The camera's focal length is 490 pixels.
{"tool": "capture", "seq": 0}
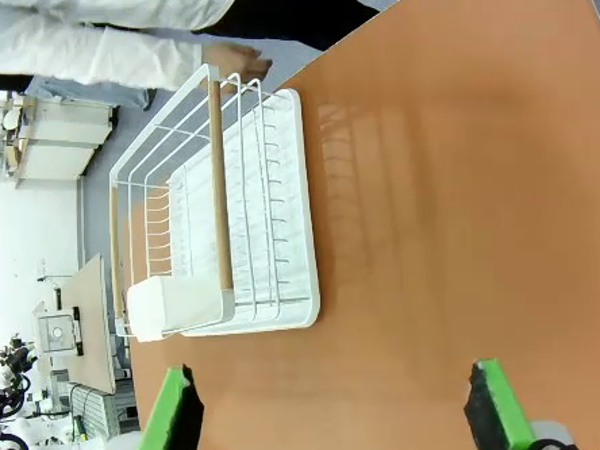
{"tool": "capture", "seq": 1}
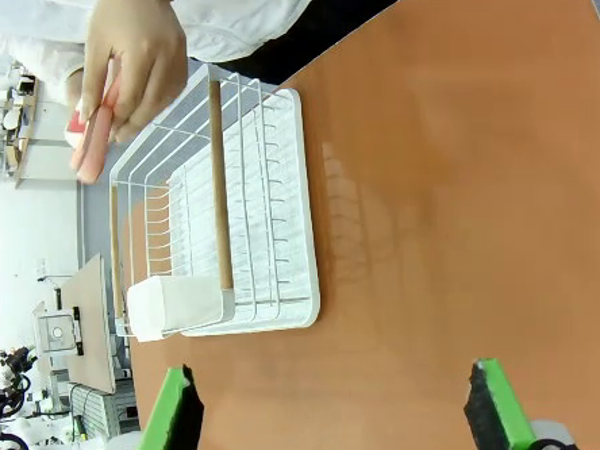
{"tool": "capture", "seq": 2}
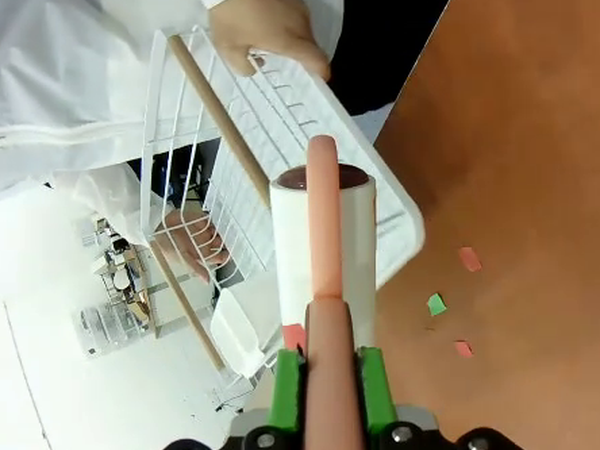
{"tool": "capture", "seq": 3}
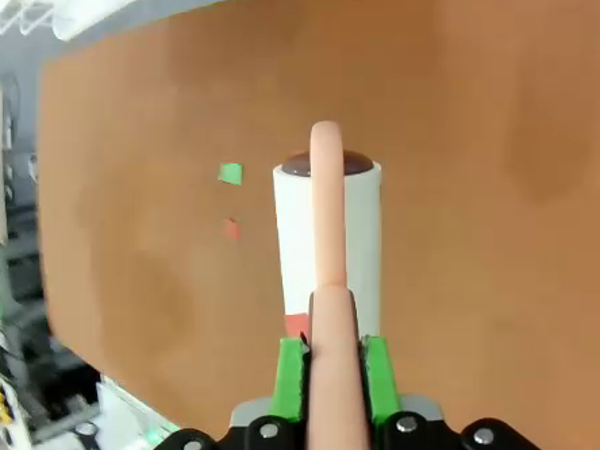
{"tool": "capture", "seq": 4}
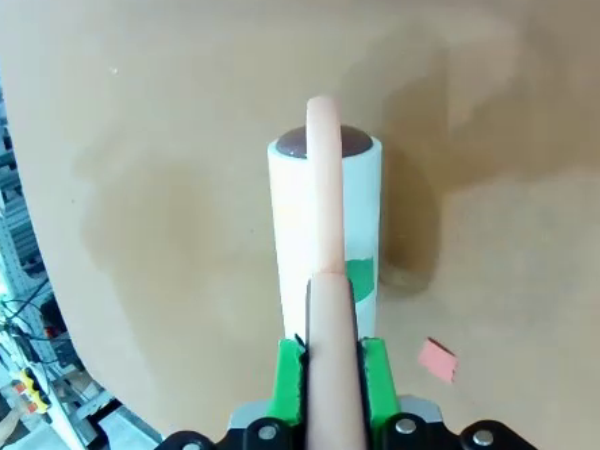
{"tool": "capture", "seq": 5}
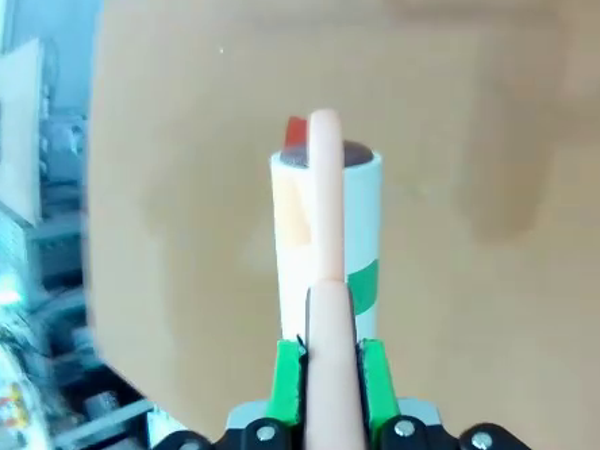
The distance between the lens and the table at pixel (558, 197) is 28.4 cm.
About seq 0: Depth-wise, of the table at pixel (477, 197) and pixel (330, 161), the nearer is the table at pixel (477, 197).
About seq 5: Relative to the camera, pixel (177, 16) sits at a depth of 53.3 cm.
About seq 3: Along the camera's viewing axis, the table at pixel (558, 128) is 32.0 cm out.
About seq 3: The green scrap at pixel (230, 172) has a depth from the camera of 54.2 cm.
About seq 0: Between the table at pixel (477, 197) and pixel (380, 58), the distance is 21.0 cm.
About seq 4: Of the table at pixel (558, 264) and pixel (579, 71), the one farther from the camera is the table at pixel (558, 264).
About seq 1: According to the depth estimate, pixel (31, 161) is 432.5 cm from the camera.
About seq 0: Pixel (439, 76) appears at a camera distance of 46.3 cm.
